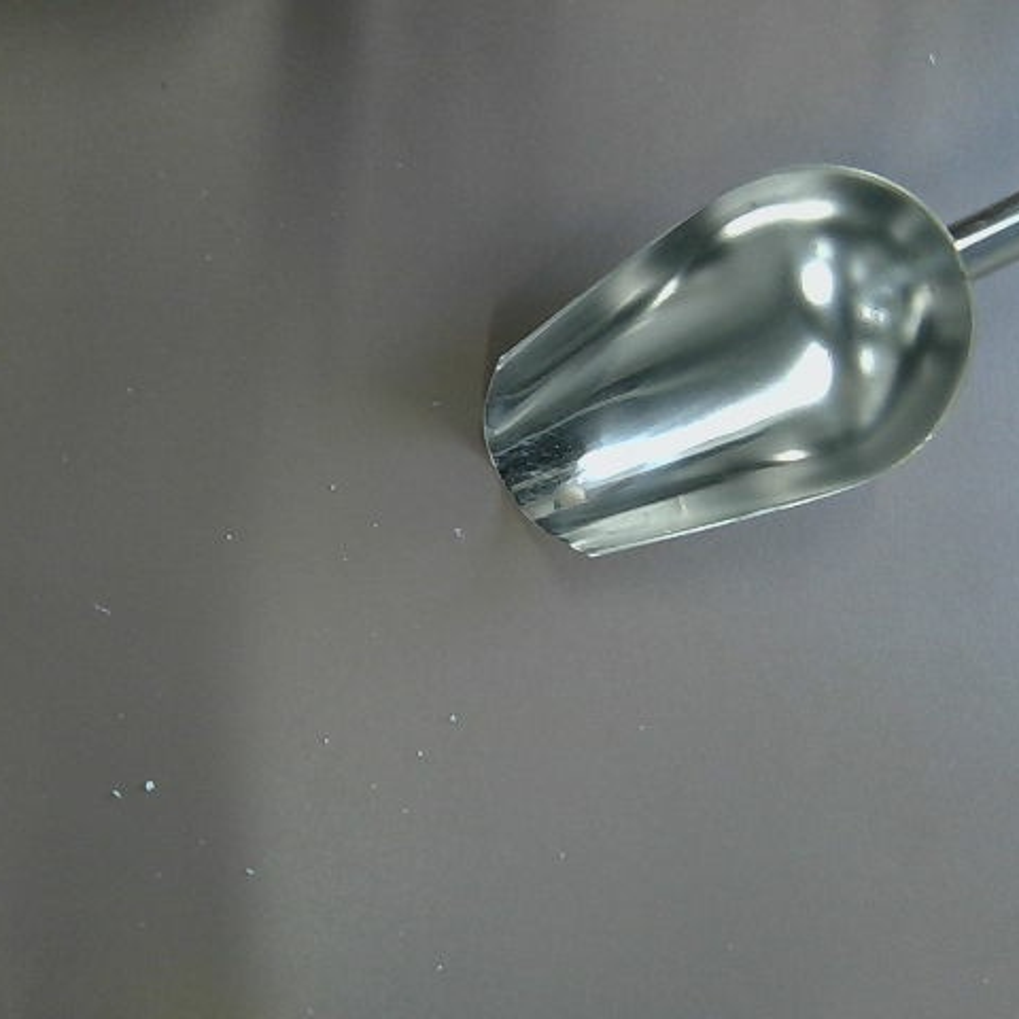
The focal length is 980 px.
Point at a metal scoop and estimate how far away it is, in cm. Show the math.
Position in the image: (727, 361)
Opposite edges: (750, 182), (890, 463)
Size in pixels = √((890 − 750)² + (463 − 182)²) = 314 px
Physical size ≈ 9.7 cm
Depth = focal length × physical size / size in pixels = 980 × 9.7 / 314 = 30.3 cm
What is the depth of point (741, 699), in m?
0.338
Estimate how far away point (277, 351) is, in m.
0.318
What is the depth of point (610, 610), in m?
0.332
